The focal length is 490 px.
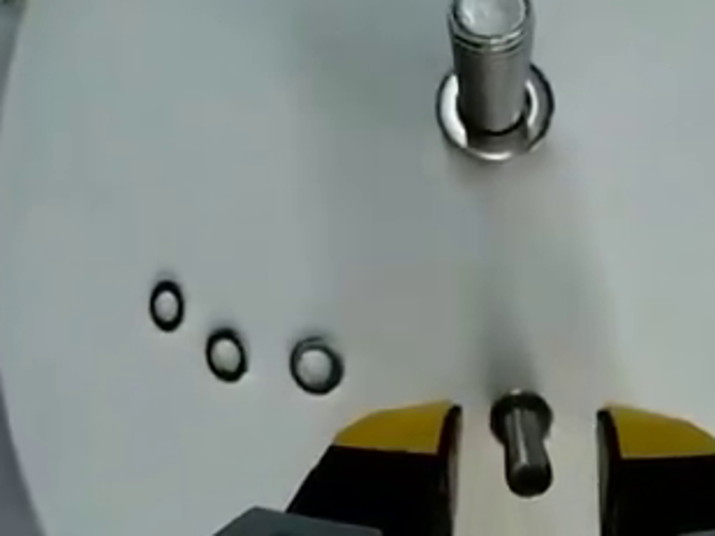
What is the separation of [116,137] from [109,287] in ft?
0.213

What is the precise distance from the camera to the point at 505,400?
14.3 cm

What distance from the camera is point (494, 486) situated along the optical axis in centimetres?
14.4

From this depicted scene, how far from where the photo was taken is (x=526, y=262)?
0.482 ft

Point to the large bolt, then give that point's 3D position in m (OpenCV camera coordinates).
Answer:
(491, 58), at (0.027, -0.045, 0.096)

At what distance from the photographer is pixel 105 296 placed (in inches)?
7.60

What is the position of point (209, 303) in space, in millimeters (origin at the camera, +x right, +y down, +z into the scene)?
(-56, 14, 177)

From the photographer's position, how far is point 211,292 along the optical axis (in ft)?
0.580

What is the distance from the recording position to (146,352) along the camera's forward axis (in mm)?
184

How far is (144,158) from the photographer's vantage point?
0.193 metres

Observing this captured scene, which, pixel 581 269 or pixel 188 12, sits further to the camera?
pixel 188 12

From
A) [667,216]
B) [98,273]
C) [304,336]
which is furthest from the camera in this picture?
[98,273]

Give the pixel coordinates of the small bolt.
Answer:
(519, 447)

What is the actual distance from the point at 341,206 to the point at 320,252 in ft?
0.056

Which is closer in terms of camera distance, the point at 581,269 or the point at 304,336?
the point at 581,269

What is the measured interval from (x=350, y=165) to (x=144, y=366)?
0.378ft

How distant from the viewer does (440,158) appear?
157 mm

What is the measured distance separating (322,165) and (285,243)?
0.030 meters

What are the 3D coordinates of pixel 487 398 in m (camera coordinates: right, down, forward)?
(0.038, 0.042, 0.147)
